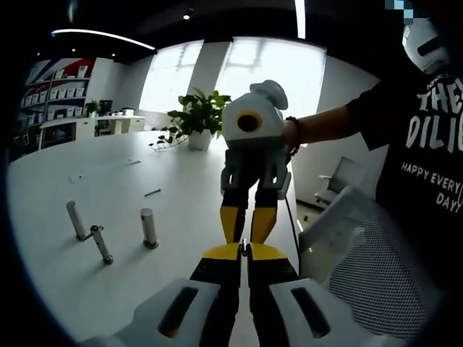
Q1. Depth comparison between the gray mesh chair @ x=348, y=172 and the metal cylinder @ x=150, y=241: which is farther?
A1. gray mesh chair

